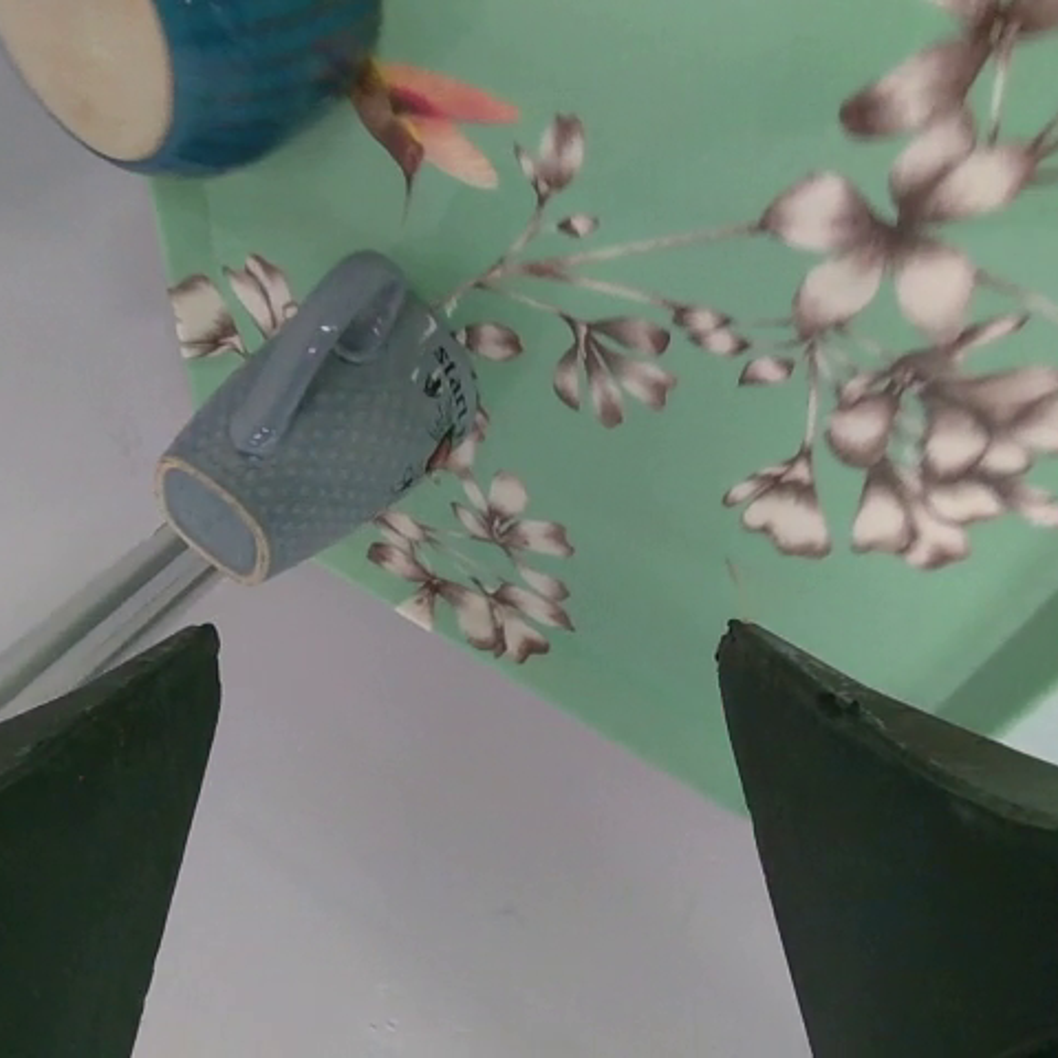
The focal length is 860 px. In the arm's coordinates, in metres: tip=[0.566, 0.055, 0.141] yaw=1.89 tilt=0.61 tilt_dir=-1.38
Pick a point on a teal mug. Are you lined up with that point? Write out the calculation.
Teal mug: at (190, 67)
Going straight down, the gripper lands at: (736, 329)
Error right in the picture ≈ -0.107 m
Error up in the picture ≈ 0.059 m
Picture right, in the arm's axes = (cos(yaw), sin(yaw)) = (cos(1.89), sin(1.89)) = (-0.314, 0.949)
Picture up, in the arm's axes = (-sin(yaw), cos(yaw)) = (-0.949, -0.314)
Move = error right · picture right + error up · picture up = -0.107 · (-0.314, 0.949) + 0.059 · (-0.949, -0.314) = (-0.022, -0.120) m
New position = tip + move = (0.566, 0.055) + (-0.022, -0.120) = (0.544, -0.065) m
Length of the move = √((-0.022)² + (-0.120)²) = 0.122 m
Lined up (within 0.02 m)? 0.122 ≥ 0.02, so no
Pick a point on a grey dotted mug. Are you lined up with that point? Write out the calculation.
Grey dotted mug: at (322, 422)
Going straight down, the gripper lands at: (736, 329)
Error right in the picture ≈ -0.092 m
Error up in the picture ≈ -0.032 m
Picture right, in the arm's axes = (cos(yaw), sin(yaw)) = (cos(1.89), sin(1.89)) = (-0.314, 0.949)
Picture up, in the arm's axes = (-sin(yaw), cos(yaw)) = (-0.949, -0.314)
Move = error right · picture right + error up · picture up = -0.092 · (-0.314, 0.949) + (-0.032) · (-0.949, -0.314) = (0.059, -0.077) m
New position = tip + move = (0.566, 0.055) + (0.059, -0.077) = (0.625, -0.022) m
Length of the move = √(0.059² + (-0.077)²) = 0.097 m
Lined up (within 0.02 m)? 0.097 ≥ 0.02, so no
